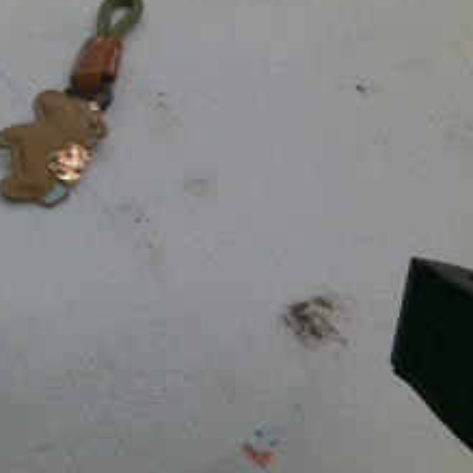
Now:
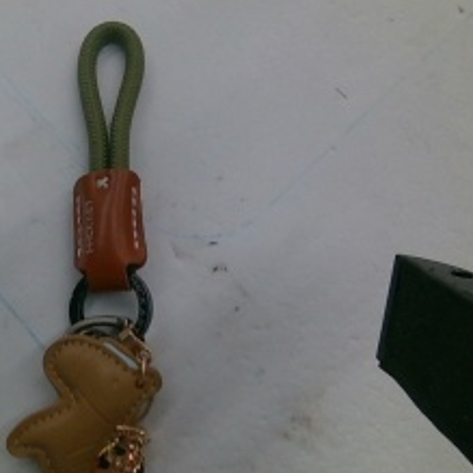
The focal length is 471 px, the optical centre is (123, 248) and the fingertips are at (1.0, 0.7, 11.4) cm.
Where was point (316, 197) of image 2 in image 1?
[236, 89]
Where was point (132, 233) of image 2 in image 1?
[110, 63]
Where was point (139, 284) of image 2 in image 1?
[108, 90]
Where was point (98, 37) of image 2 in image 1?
out of view
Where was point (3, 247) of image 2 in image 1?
[25, 71]
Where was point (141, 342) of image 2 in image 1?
[100, 111]
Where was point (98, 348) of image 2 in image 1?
[71, 100]
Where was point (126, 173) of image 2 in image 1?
[115, 40]
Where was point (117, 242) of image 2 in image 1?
[100, 63]
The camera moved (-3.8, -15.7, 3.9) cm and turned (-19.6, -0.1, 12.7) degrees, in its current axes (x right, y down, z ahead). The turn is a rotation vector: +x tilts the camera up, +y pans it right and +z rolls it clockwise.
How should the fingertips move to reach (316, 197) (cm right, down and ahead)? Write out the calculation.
Same point in image 1: (236, 89)
Lens distortion: small
Corrected for the turn = (236, 89) rotated by (19.6, 0.1, -12.7) degrees = (195, -151)
Disparity in y = -151 - 197 = -348 px
Pixels from centre = -151 - 248 = -399 px
Depth = (focal length * move down - pixels from centre * move ahead) / disparity = (471 * (-15.7) - (-399) * 3.9) / (-348) = (-7394.7 - (-1556.1)) / (-348) = -5838.6 / (-348) = 16.8 cm
Right of the camera = (x - centre x) * depth / focal length = (316 - 123) * 16.8 / 471 = 6.9 cm
Down from the camera = (y - centre y) * depth / focal length = (197 - 248) * 16.8 / 471 = -1.8 cm
Offset = (right, down, depth) - fingertips = (6.9, -1.8, 16.8) - (1.0, 0.7, 11.4) = (5.9, -2.5, 5.4) cm
Between the fingers? no
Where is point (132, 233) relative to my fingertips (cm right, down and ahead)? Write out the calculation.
Same point in image 1: (110, 63)
Lens distortion: small
Corrected for the turn = (110, 63) rotated by (19.6, 0.1, -12.7) degrees = (38, -150)
Disparity in y = -150 - 233 = -383 px
Pixels from centre = -150 - 248 = -398 px
Depth = (focal length * move down - pixels from centre * move ahead) / disparity = (471 * (-15.7) - (-398) * 3.9) / (-383) = (-7394.7 - (-1552.2)) / (-383) = -5842.5 / (-383) = 15.3 cm
Right of the camera = (x - centre x) * depth / focal length = (132 - 123) * 15.3 / 471 = 0.3 cm
Down from the camera = (y - centre y) * depth / focal length = (233 - 248) * 15.3 / 471 = -0.5 cm
Offset = (right, down, depth) - fingertips = (0.3, -0.5, 15.3) - (1.0, 0.7, 11.4) = (-0.7, -1.2, 3.9) cm
Between the fingers? no
